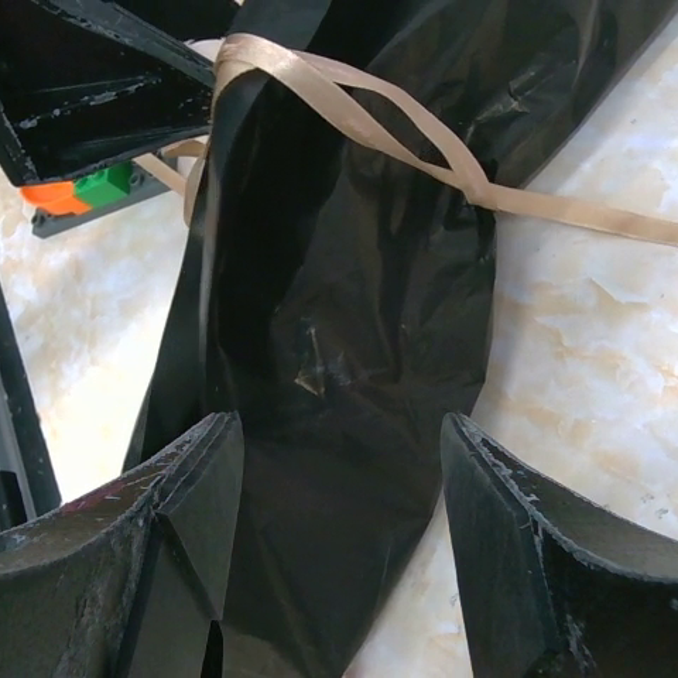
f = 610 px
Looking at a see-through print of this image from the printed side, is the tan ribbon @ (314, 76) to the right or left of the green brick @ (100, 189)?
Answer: right
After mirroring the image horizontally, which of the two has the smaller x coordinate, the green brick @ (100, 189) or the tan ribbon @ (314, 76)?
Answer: the tan ribbon
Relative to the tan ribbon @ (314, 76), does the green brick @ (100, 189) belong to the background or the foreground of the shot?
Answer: the background
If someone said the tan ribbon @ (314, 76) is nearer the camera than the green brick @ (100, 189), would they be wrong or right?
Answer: right
